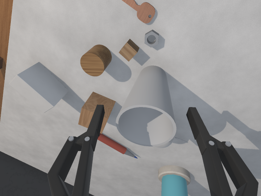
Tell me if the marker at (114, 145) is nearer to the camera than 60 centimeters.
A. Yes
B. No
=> A.
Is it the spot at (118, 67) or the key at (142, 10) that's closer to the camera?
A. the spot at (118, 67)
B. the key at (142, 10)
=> B.
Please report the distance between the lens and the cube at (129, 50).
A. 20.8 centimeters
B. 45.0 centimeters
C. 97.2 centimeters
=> A.
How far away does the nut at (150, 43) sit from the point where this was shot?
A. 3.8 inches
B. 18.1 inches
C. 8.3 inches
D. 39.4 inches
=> C.
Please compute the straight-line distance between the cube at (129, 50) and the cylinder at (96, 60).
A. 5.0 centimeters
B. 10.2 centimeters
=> A.
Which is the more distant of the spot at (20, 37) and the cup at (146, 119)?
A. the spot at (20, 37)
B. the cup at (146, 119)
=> A.
